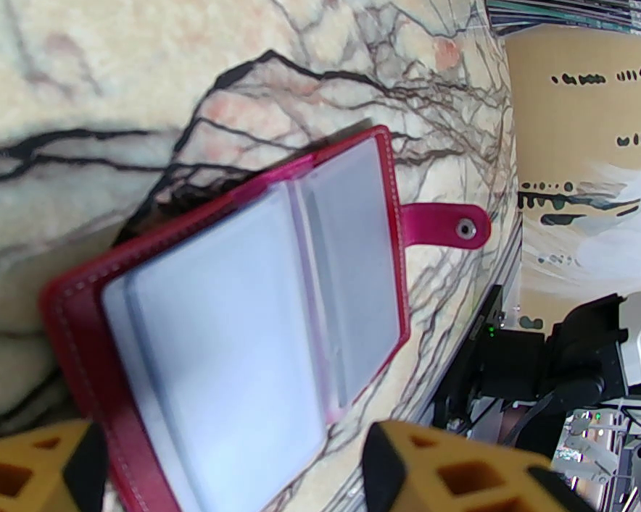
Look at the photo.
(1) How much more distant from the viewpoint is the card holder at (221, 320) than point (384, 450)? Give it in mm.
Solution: 33 mm
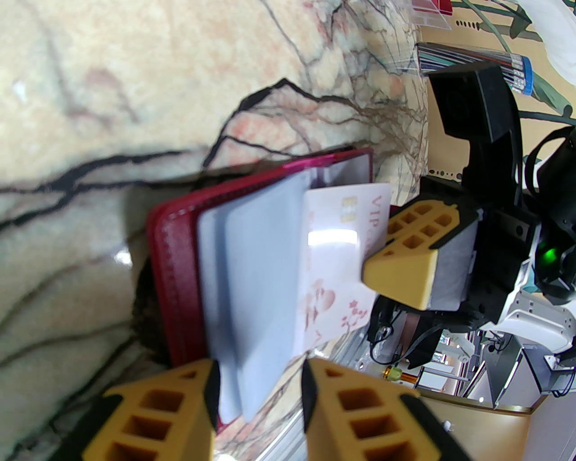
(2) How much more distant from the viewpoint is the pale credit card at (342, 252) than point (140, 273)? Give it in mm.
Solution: 64 mm
